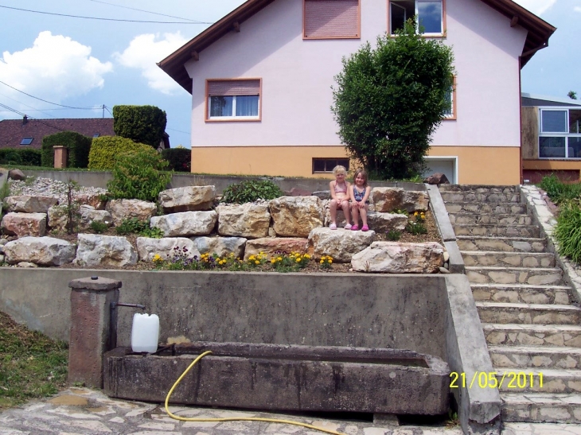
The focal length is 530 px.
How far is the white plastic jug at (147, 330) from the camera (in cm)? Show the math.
Opposite edges: (145, 313), (145, 352)
Real span ≈ 38.9 cm
Span in pixels = 352 - 313 = 39 px
Depth = focal length * real span / span in pixels = 530 * 38.9 / 39 = 528.6 cm
